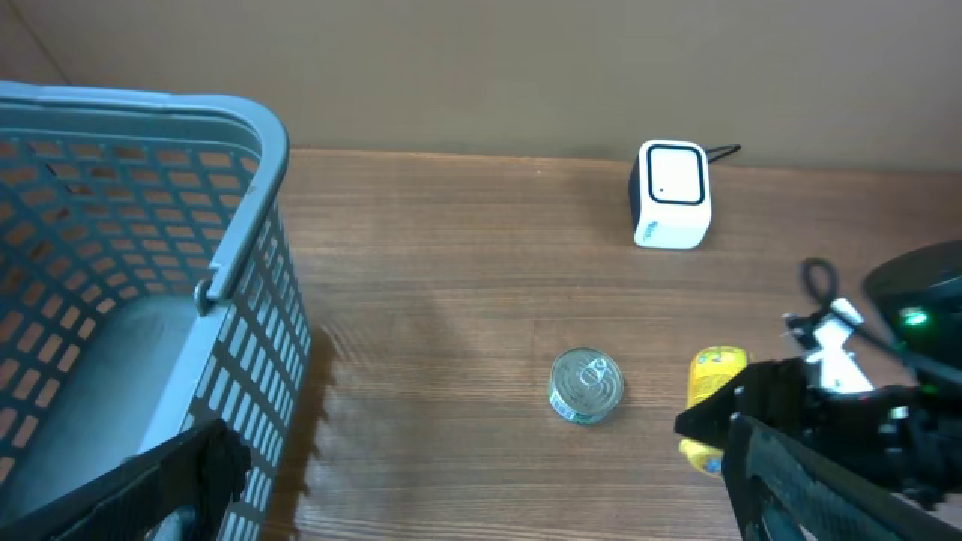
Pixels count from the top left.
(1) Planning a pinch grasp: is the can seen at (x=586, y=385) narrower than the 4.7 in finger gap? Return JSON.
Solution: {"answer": true}
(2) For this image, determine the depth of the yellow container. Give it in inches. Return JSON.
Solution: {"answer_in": 14.9}
